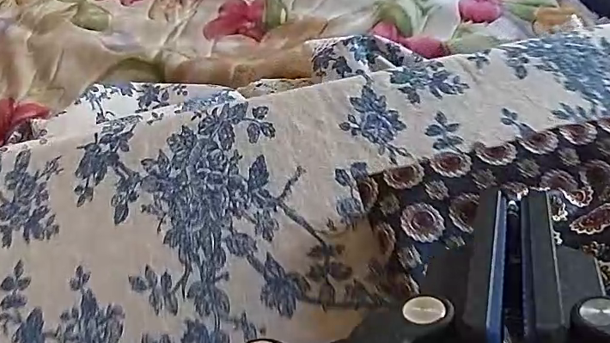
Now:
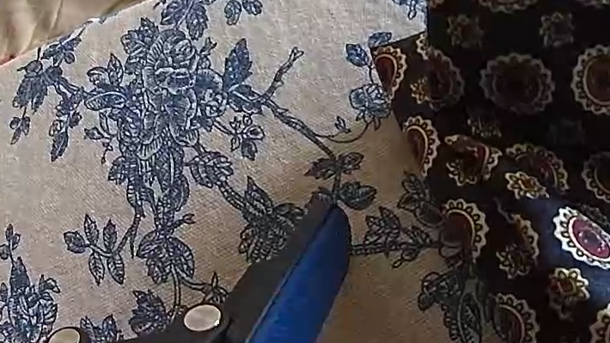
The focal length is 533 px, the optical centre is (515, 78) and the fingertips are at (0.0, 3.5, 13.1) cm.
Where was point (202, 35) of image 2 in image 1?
[231, 147]
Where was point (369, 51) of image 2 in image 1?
[352, 176]
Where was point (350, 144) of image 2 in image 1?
[336, 238]
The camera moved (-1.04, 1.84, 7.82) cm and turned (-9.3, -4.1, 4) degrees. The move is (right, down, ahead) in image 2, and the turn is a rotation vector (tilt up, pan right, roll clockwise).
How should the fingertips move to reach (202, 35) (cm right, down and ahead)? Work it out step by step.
In image 1: (231, 147)
Lens distortion: large, but it has little effect on this depth
Without the rotation = (231, 147) rotated by (9.3, 4.1, -4) degrees = (283, 77)
Parallax in x = 283 - 202 = 81 px
Pixels from centre = 283 - 515 = -232 px
Depth = (focal length · move right - pixels from centre · move ahead) / parallax = (533 · (-1.04) - (-232) · 7.82) / 81 = (-554.32 - (-1814.24)) / 81 = 1259.92 / 81 = 15.6 cm
Right of the camera ≈ -10.5 cm
Down from the camera ≈ -1.4 cm
From the fingertips = (right, down, depth) - fingertips = (-10.5, -1.4, 15.6) - (0.0, 3.5, 13.1) = (-10.5, -4.9, 2.5) cm
Is that point where the fingertips would close? no
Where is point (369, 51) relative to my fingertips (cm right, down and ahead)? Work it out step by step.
In image 1: (352, 176)
Lens distortion: too large to triangulate
Depth ≈ 16.3 cm
Right of the camera ≈ -4.6 cm
Down from the camera ≈ -0.9 cm
From the fingertips = (right, down, depth) - fingertips = (-4.6, -0.9, 16.3) - (0.0, 3.5, 13.1) = (-4.6, -4.4, 3.2) cm
Is that point where the fingertips would close? no
